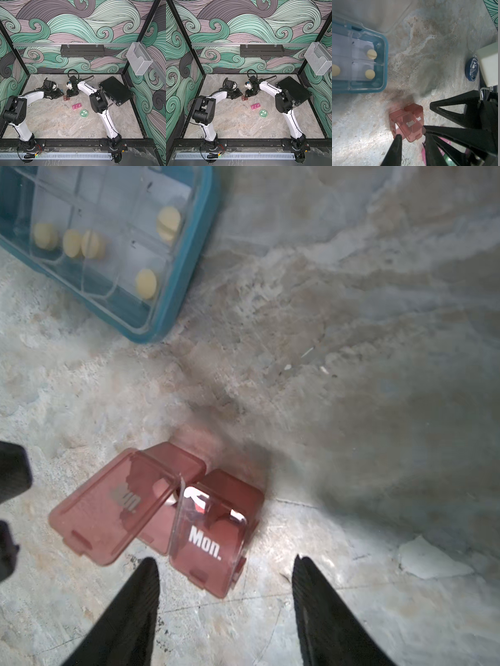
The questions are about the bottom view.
the brown two-cell pillbox @ (193, 511) sideways distance from gripper (millimeters) = 9 left
tool tip to the brown two-cell pillbox @ (193, 511) along axis (millimeters) = 17
